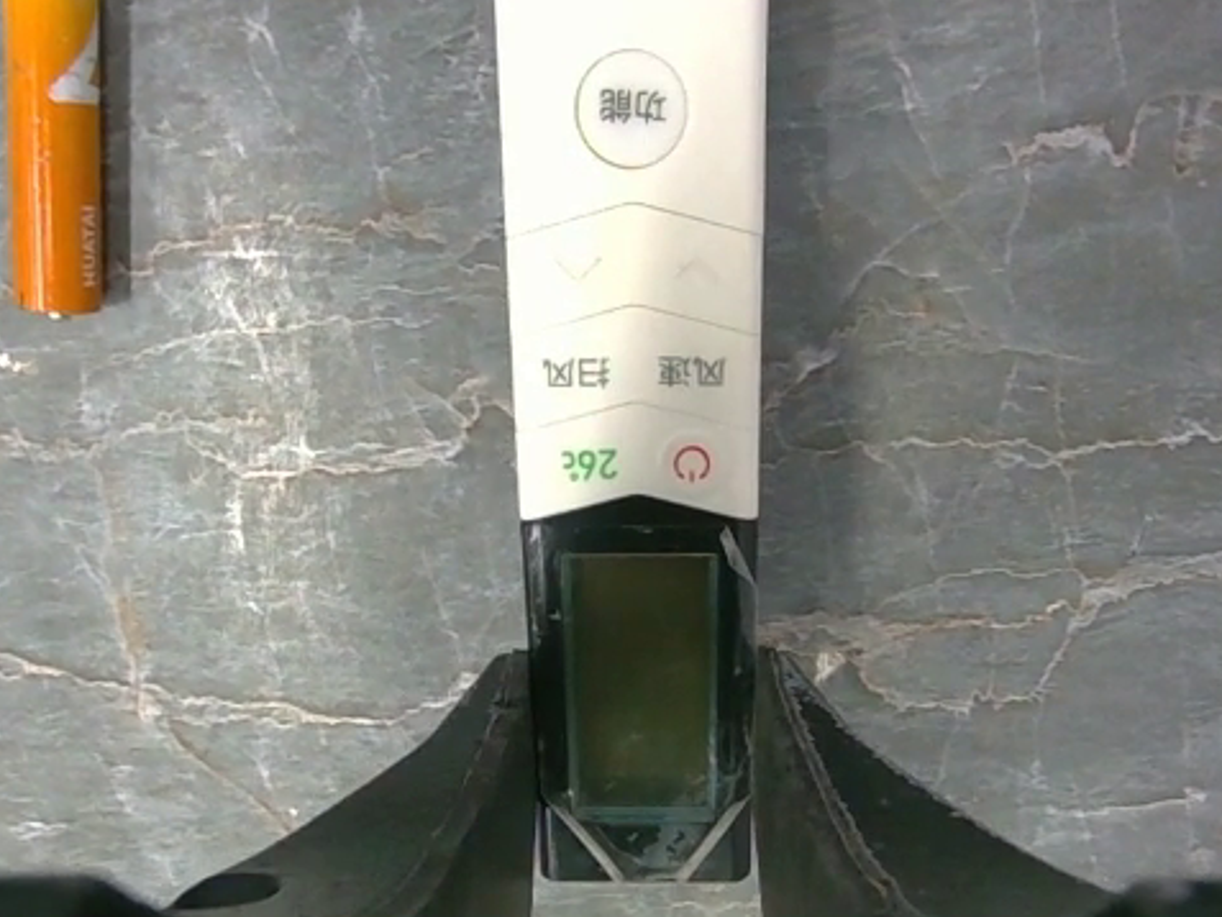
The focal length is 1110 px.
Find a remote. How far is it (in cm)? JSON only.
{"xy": [628, 6], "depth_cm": 11.5}
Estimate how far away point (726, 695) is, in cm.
13.8
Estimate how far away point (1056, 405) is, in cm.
15.2
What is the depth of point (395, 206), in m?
0.145
